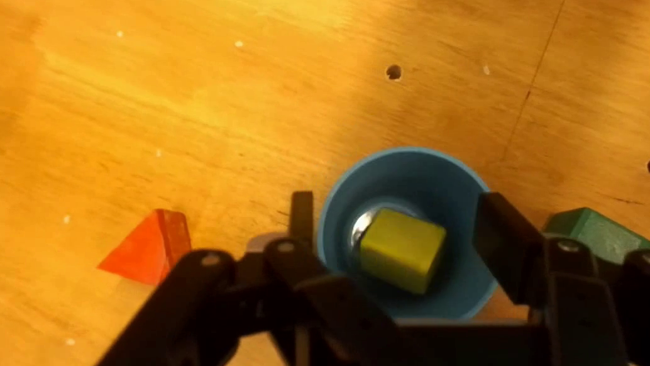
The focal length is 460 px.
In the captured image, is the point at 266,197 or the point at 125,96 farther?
the point at 125,96

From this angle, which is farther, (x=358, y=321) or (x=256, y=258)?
(x=256, y=258)

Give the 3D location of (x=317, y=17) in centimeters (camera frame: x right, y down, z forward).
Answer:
(-0.5, -11.1, 31.0)

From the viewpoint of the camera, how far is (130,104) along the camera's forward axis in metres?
0.318

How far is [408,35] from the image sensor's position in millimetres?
300

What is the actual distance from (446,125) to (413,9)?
0.081 metres

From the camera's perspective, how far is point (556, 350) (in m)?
0.078

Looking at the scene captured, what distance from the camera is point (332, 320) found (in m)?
0.087

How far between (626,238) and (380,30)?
0.185 metres

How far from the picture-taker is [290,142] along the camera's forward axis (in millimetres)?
300

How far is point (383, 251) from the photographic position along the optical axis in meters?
0.218

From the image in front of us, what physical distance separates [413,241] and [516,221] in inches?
3.21

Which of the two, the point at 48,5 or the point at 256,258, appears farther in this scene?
the point at 48,5

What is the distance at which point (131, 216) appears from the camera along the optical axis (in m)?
0.305

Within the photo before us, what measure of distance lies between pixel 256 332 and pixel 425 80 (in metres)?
0.220

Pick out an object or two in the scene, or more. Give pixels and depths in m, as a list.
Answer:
- yellow block (402, 248): 0.218 m
- green block (606, 237): 0.225 m

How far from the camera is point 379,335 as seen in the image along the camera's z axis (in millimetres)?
82

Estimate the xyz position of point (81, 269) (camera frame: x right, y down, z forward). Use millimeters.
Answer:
(-161, 57, 303)
